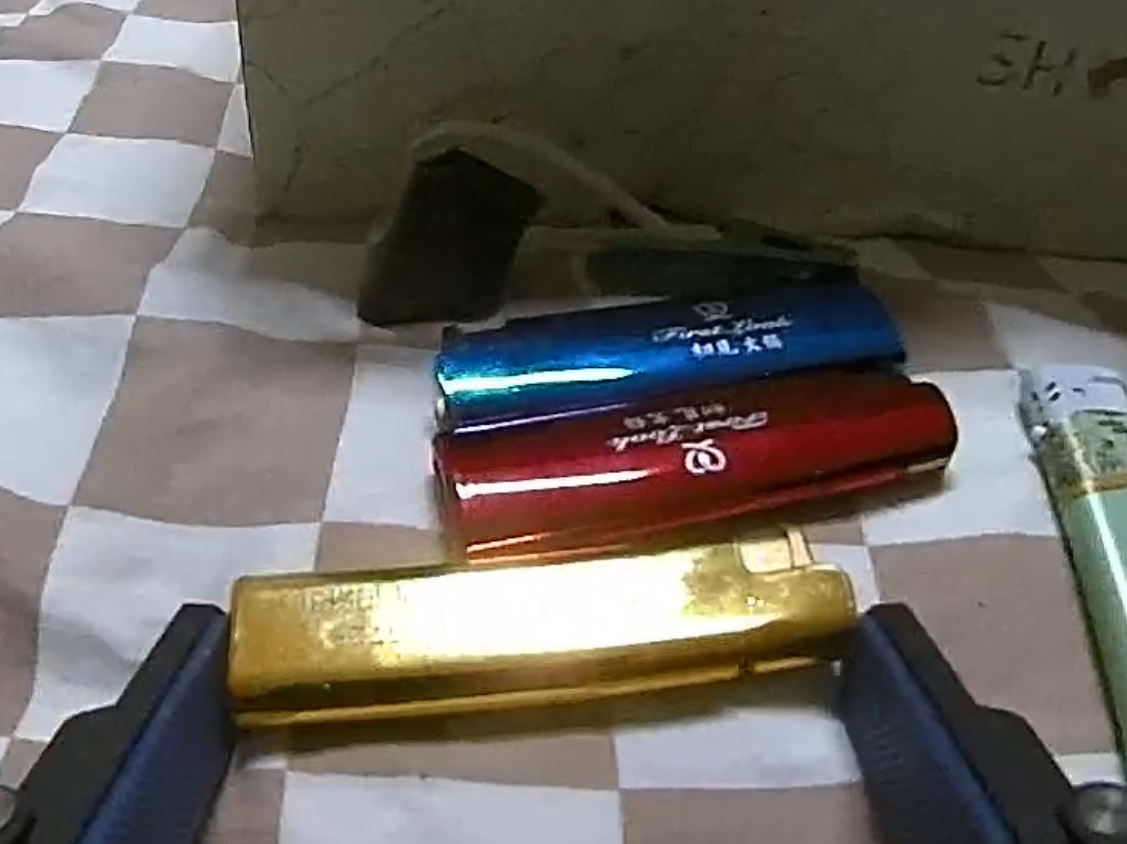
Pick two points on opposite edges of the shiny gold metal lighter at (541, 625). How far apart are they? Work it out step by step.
Real size ≈ 1.8 cm
Opposite edges: (536, 564), (548, 706)
Apparent size = √((548 - 536)² + (706 - 564)²) = 143 px
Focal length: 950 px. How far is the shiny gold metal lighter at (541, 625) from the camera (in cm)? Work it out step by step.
Depth = focal length · real size / apparent size = 950 · 1.8 / 143 = 12.0 cm
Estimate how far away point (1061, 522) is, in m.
0.13
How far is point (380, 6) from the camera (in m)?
0.16
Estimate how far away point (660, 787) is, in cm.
10.3
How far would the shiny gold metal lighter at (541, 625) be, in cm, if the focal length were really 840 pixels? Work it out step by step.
Depth = focal length · real size / apparent size = 840 · 1.8 / 143 = 10.6 cm
